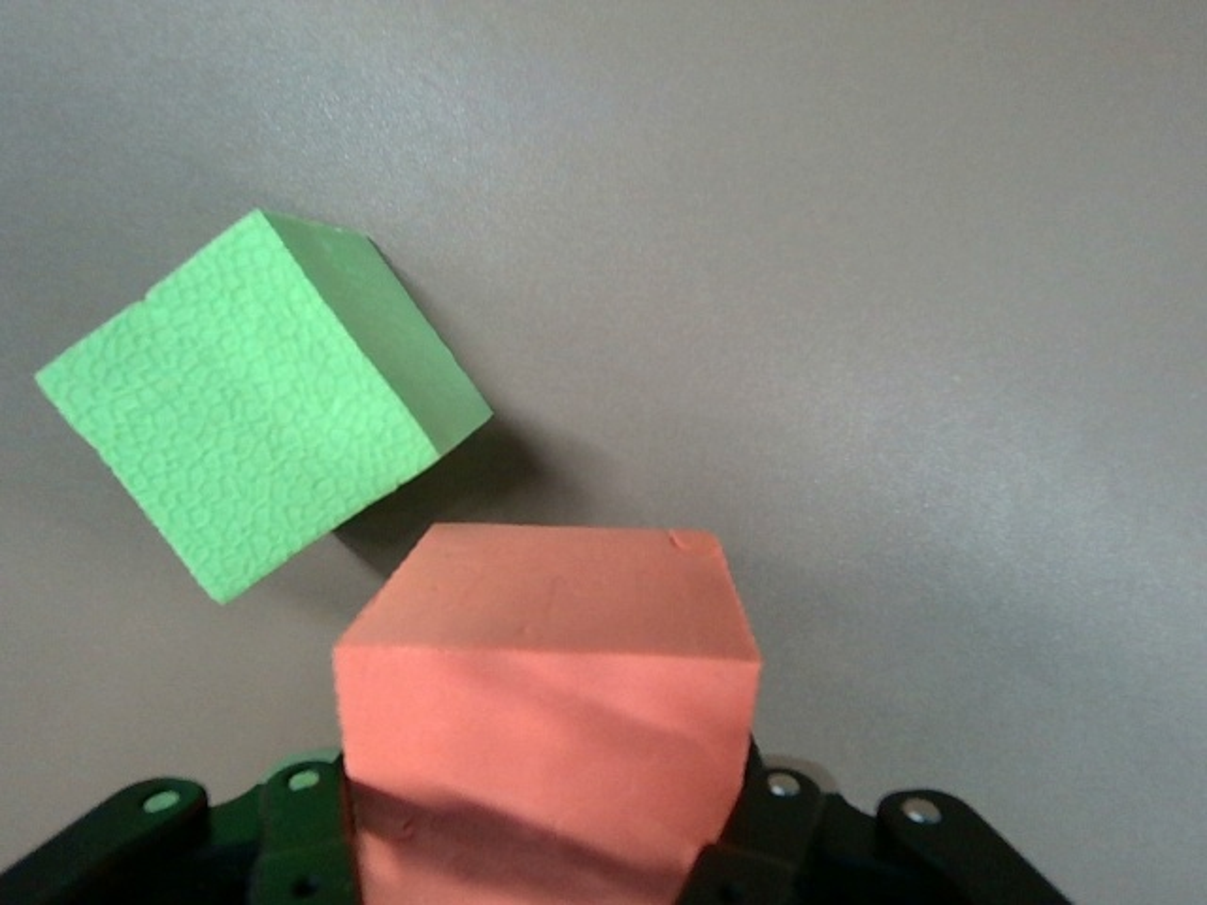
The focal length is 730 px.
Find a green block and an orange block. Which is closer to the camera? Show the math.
Green block: pixel (257, 425), depth ≈ 14.9 cm
Orange block: pixel (547, 738), depth ≈ 10.9 cm
Comparison: 10.9 < 14.9
Closer: orange block
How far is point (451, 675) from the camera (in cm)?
10.5
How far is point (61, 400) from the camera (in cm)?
14.8
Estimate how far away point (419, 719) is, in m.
0.107
